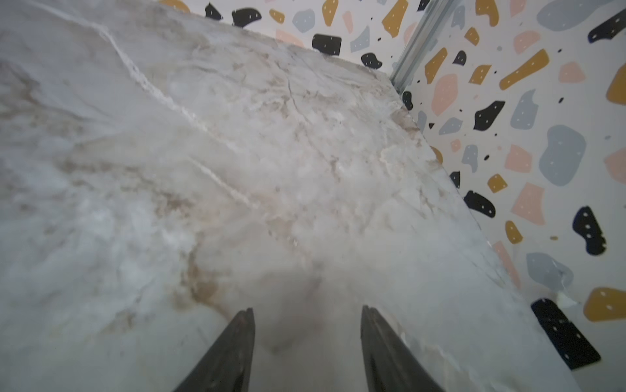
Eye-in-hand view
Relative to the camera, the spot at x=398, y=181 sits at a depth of 246 millimeters.
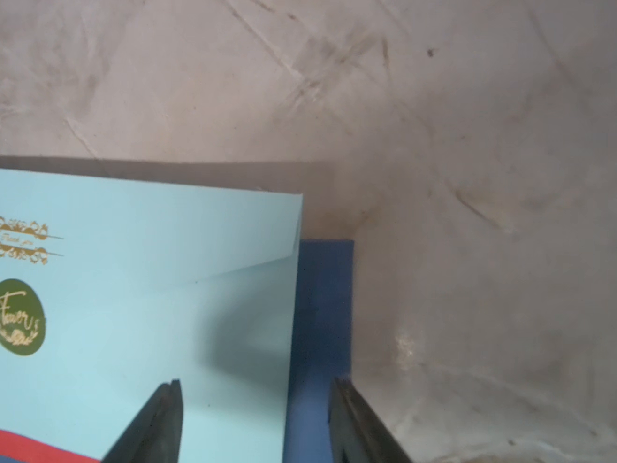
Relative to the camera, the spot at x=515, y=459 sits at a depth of 118 millimeters.
